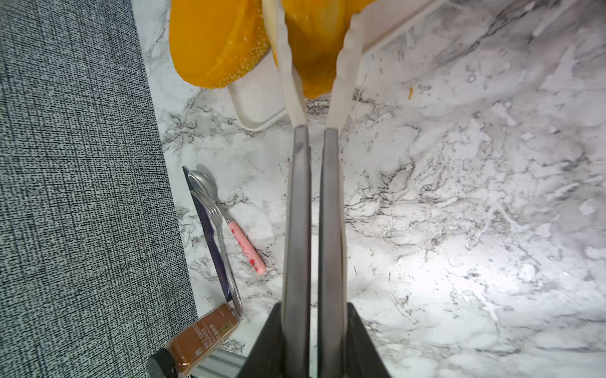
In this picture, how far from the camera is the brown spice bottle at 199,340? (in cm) Seen from the camera, the brown spice bottle at 199,340 lies at a depth of 28.0 centimeters.
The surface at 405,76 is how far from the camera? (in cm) The estimated depth of the surface at 405,76 from the camera is 18.2 centimeters.
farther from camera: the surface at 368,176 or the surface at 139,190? Looking at the surface at 368,176 and the surface at 139,190, the one further back is the surface at 139,190.
